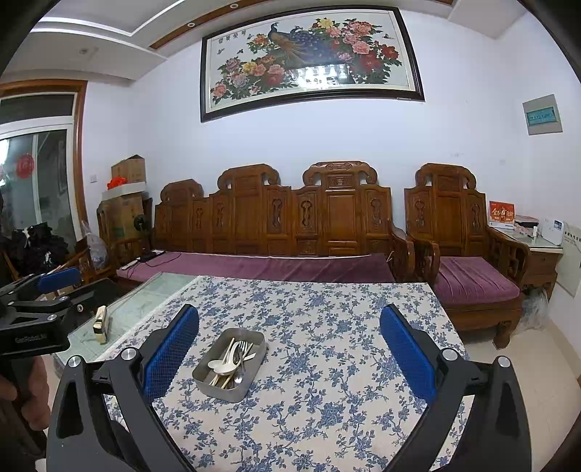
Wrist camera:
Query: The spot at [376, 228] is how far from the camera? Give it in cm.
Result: 143.3 cm
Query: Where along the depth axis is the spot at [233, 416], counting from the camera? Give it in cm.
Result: 35.5 cm
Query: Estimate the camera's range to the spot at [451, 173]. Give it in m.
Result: 1.220 m
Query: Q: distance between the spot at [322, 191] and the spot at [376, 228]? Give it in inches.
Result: 17.8 in
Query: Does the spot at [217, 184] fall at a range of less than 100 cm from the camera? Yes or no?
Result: no
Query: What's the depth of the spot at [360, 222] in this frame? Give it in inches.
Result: 57.5 in
